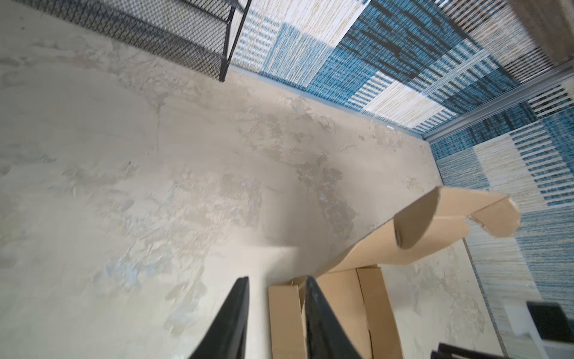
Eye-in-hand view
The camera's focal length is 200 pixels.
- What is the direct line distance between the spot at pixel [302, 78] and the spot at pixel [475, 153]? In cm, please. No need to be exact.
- 63 cm.
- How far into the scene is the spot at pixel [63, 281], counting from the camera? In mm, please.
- 211 mm.
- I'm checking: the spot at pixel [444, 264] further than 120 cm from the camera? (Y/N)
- N.
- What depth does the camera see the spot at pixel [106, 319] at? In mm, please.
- 216 mm.
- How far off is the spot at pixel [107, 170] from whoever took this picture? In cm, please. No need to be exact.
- 26 cm.
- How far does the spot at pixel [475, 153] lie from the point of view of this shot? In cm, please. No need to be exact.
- 65 cm.
